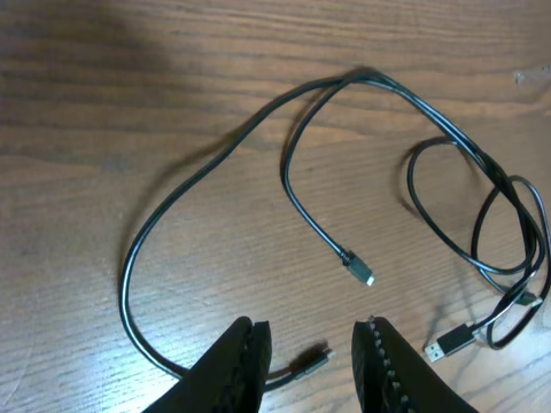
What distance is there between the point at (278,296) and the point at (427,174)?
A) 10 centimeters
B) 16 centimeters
B
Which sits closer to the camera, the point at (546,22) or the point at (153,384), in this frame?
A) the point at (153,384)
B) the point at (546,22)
A
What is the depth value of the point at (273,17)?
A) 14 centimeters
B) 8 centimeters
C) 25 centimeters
C
